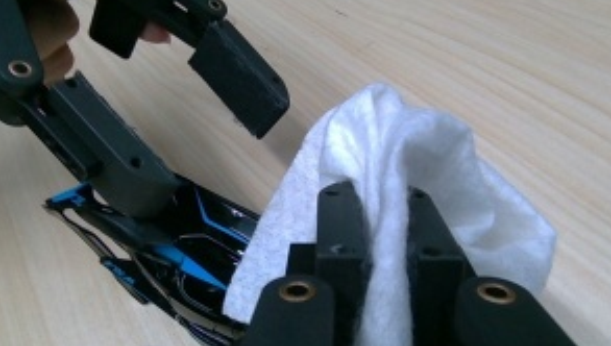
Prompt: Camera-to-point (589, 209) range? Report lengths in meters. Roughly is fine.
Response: 0.18 m.

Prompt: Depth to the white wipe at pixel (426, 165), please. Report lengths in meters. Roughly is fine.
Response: 0.10 m.

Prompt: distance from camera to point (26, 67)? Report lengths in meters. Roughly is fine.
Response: 0.12 m.

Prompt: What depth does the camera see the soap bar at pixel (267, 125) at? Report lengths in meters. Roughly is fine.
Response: Soap bar not found.

